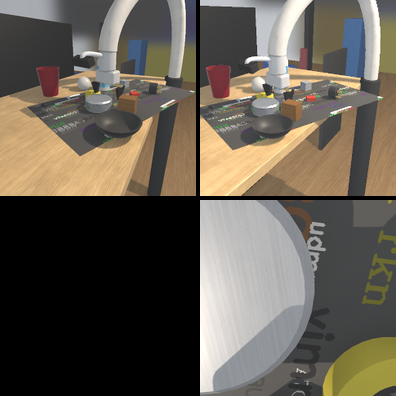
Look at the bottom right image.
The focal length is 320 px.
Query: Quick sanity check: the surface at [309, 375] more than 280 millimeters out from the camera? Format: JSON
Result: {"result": false}
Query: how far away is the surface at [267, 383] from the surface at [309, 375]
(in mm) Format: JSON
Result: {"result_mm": 22}
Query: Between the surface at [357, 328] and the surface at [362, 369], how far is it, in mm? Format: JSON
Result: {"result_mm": 21}
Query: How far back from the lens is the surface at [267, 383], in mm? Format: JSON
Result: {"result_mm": 161}
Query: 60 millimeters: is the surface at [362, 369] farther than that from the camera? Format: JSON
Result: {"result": true}
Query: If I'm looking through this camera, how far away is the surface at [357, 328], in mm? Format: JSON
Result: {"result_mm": 156}
